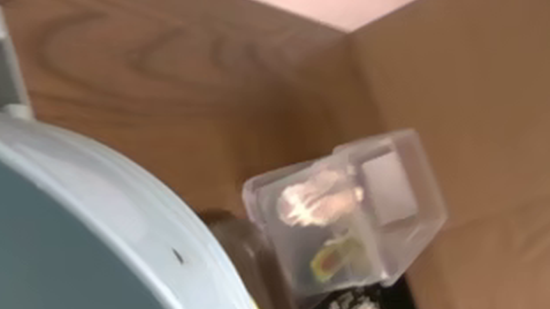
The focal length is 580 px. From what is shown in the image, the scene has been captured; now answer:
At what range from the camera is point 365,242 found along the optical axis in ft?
1.65

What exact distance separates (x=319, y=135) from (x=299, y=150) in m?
0.08

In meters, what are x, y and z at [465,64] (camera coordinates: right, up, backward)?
(0.344, 0.161, -1.055)

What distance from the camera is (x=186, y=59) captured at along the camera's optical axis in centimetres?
56.1

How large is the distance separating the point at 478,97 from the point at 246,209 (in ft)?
2.16

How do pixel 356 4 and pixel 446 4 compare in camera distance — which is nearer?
pixel 356 4

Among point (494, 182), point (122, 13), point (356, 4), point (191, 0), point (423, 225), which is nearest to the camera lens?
point (122, 13)

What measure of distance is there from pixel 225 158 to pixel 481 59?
0.67m

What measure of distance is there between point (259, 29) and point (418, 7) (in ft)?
1.50

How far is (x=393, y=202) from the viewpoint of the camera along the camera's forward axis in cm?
79.7

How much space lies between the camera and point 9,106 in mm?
224

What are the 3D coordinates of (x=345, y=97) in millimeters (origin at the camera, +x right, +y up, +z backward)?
(114, 90, -940)

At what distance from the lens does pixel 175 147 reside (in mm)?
490

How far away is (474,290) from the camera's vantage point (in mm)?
1062

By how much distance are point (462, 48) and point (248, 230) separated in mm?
700

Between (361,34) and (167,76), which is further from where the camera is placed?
(361,34)

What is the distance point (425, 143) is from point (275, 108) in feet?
1.60

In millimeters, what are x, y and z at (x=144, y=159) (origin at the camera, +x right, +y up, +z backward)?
(-102, -5, -447)

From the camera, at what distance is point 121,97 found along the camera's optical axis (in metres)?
0.45

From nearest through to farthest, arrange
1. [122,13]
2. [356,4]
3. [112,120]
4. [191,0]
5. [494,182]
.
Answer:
1. [112,120]
2. [122,13]
3. [191,0]
4. [356,4]
5. [494,182]

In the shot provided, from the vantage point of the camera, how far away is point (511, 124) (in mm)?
1030

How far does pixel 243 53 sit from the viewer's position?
26.43 inches

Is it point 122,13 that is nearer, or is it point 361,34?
point 122,13
